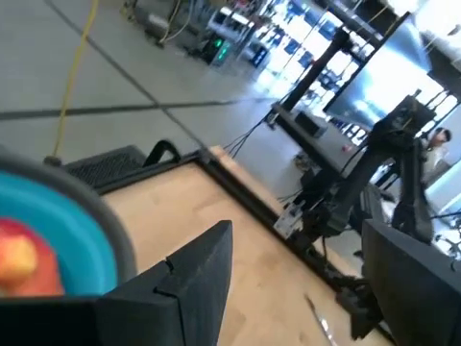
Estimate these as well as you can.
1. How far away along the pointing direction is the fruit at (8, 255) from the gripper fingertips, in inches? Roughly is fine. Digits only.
3
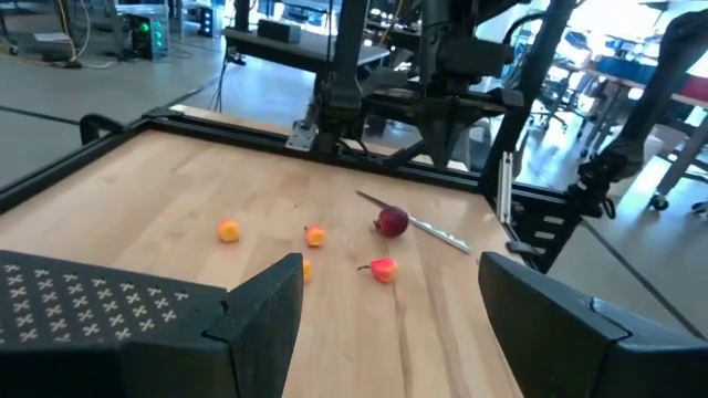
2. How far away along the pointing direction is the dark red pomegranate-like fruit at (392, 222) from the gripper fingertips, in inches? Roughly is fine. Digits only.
16
